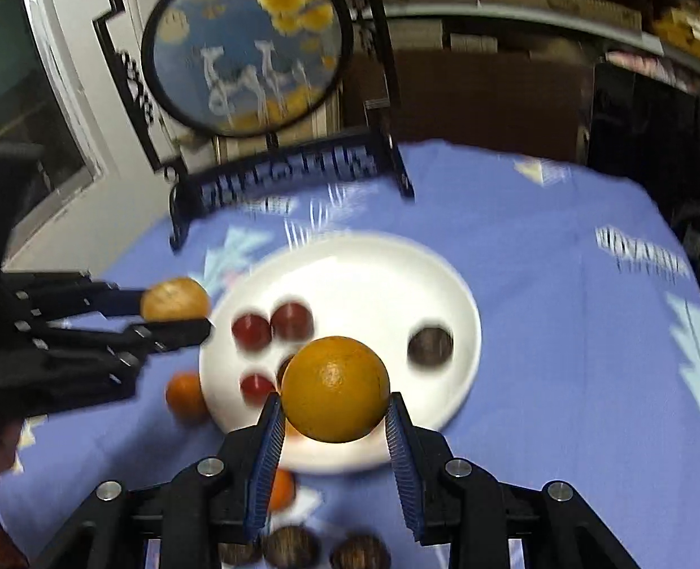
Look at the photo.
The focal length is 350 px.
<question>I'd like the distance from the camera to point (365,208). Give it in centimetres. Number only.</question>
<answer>50.1</answer>
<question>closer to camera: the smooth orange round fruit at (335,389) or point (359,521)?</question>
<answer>smooth orange round fruit at (335,389)</answer>
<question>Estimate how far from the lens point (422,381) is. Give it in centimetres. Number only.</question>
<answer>27.8</answer>
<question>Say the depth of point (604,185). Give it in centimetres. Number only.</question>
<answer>46.8</answer>
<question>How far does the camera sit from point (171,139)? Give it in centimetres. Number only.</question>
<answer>130.8</answer>
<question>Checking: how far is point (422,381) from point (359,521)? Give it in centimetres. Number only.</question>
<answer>12.5</answer>
